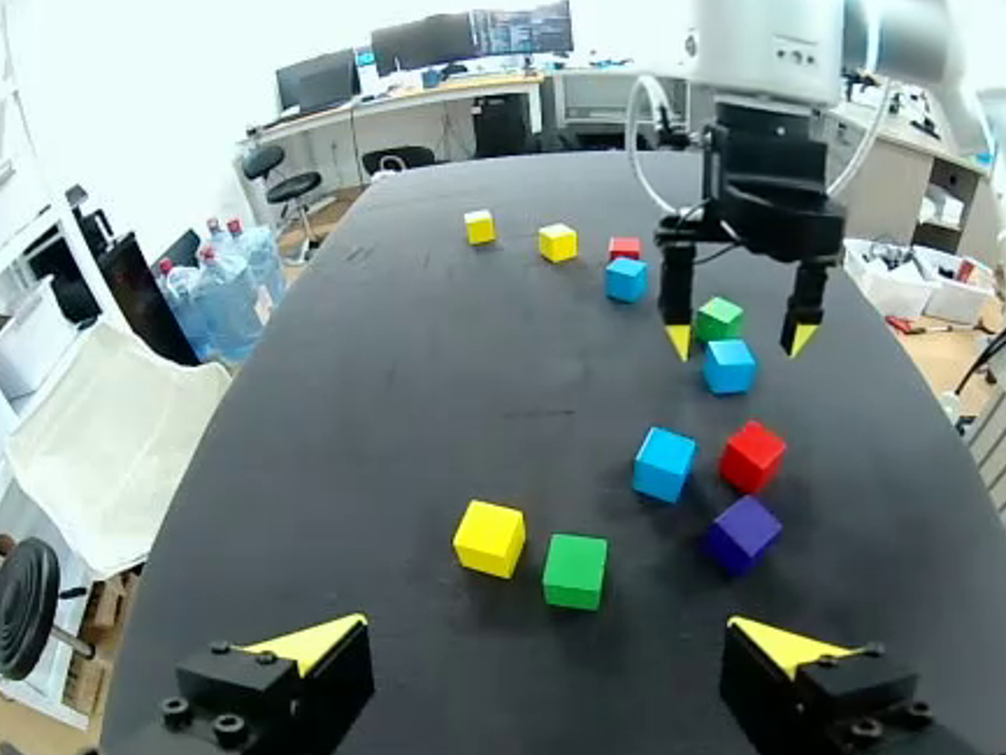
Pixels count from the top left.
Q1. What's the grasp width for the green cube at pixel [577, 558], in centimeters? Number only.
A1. 3.0

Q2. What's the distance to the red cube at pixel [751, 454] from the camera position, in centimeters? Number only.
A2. 28.5

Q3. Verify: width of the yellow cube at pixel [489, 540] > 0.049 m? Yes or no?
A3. no

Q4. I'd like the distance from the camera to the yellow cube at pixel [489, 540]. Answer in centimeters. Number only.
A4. 26.0

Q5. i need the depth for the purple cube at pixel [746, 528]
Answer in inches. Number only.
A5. 9.9

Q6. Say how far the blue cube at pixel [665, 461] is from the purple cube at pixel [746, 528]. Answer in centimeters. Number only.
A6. 6.4

